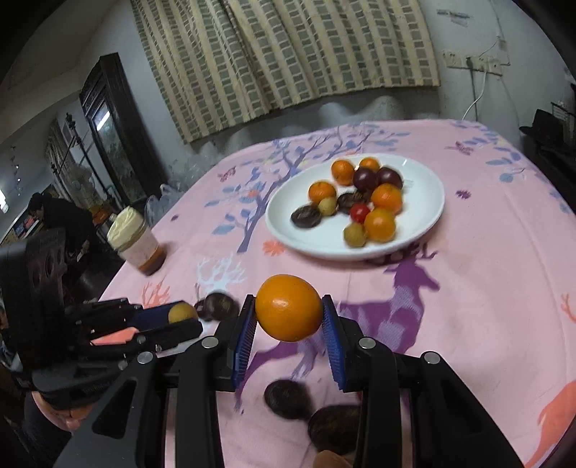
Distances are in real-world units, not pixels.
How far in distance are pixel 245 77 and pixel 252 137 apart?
40.9 centimetres

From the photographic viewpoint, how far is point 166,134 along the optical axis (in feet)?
4.089

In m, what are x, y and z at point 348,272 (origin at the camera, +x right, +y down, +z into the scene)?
(0.063, 0.029, 0.233)

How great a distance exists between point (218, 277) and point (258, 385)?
0.167 m

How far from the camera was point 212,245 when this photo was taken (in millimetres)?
364

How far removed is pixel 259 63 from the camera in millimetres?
704

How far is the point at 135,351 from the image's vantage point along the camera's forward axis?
0.339ft

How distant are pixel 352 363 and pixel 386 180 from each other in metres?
0.272

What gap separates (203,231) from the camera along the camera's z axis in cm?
40.8

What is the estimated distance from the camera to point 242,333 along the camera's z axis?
0.088 metres

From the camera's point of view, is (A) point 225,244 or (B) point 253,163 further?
(B) point 253,163

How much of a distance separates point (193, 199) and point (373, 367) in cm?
58.9

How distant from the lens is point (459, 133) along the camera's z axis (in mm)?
387

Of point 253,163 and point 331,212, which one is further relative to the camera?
point 253,163

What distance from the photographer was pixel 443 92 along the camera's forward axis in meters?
0.649

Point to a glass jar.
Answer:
(139,245)

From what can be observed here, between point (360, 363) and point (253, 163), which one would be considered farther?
point (253, 163)

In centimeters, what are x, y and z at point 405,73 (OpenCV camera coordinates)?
(45.6, -67.5, 58.7)
